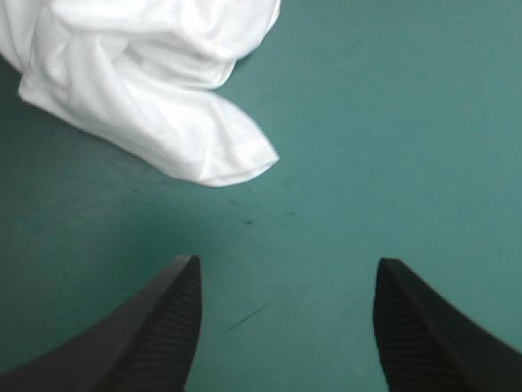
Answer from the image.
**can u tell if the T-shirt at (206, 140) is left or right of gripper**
left

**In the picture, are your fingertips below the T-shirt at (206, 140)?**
yes

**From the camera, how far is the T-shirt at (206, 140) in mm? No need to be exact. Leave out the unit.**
309

